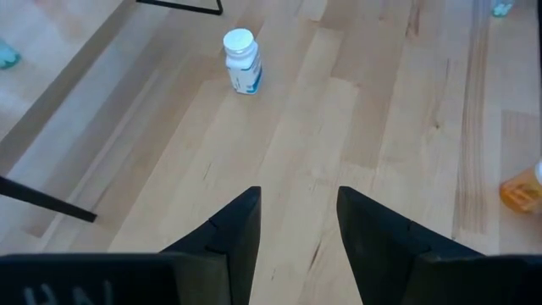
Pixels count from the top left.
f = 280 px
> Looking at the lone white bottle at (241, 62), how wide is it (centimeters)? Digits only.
4.8
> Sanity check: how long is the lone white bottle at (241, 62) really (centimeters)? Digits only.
9.0
